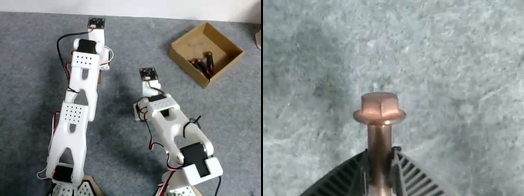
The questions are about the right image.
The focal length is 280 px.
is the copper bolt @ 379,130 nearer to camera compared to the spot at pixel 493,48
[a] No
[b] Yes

b

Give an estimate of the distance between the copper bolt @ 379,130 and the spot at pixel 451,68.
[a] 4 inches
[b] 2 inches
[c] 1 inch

b

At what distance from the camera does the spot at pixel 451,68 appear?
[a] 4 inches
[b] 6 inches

b

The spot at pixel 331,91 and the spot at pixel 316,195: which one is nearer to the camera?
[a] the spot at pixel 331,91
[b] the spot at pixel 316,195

b

